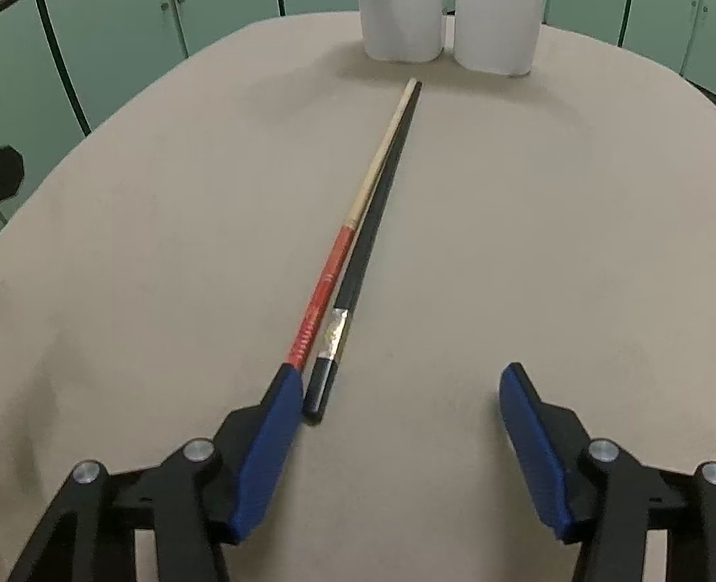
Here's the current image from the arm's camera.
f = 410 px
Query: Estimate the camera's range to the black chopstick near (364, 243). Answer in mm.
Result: 169 mm
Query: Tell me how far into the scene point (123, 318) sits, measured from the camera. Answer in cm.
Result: 16.1 cm
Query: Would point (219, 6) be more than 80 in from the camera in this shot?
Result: No
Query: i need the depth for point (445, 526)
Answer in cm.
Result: 10.2 cm
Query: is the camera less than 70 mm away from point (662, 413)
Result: No
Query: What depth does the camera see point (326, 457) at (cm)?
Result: 12.0 cm
